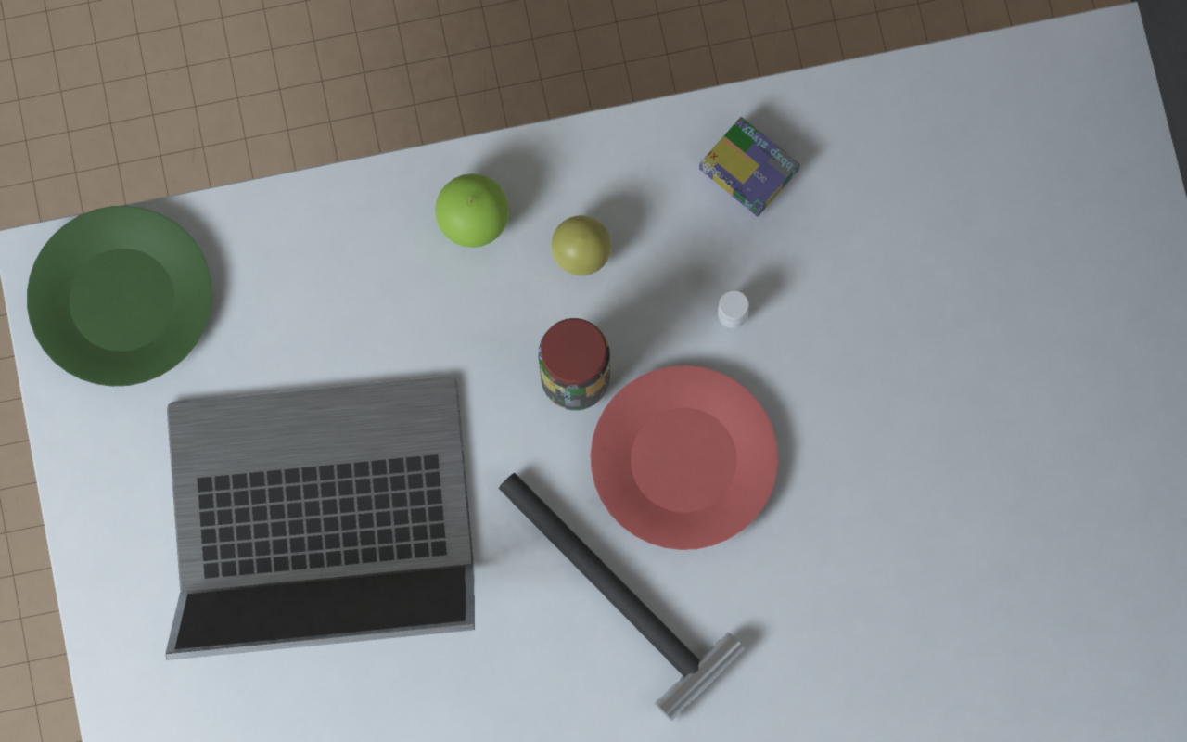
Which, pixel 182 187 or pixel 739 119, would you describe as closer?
pixel 739 119

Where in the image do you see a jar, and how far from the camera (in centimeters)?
(574, 364), 368.0 centimeters

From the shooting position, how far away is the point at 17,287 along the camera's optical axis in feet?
12.621

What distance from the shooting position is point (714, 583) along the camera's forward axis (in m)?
3.772

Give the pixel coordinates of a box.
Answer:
(749,166)

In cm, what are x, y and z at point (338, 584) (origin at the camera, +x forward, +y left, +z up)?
(373.6, 27.3, -22.9)

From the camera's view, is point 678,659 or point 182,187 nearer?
point 678,659

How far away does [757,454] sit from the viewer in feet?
12.429

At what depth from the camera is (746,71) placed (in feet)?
15.144

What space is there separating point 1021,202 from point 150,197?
128.4cm

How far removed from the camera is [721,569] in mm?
3775

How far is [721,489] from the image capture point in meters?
3.789

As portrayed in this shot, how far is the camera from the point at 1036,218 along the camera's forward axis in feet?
12.645

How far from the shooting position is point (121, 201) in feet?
15.044

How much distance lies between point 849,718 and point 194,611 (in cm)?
71.0

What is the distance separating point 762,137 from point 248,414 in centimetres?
64.2

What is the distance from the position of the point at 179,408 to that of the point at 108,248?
0.201 meters

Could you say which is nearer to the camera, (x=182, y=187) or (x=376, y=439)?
(x=376, y=439)

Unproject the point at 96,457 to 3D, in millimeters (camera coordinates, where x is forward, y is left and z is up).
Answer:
(3806, 542, -95)
